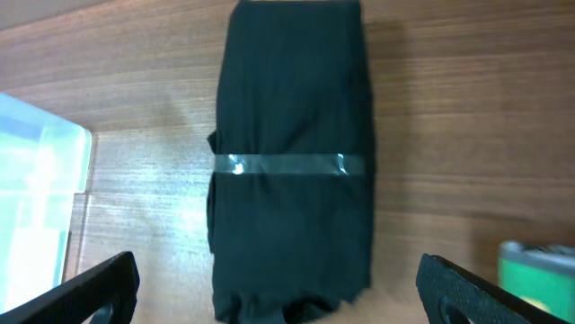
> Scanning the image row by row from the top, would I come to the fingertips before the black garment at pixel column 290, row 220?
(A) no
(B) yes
A
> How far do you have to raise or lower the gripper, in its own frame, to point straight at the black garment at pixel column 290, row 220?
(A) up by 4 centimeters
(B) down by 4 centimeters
B
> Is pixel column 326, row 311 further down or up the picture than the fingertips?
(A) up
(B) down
B
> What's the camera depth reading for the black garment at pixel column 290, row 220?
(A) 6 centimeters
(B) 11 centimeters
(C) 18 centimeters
C
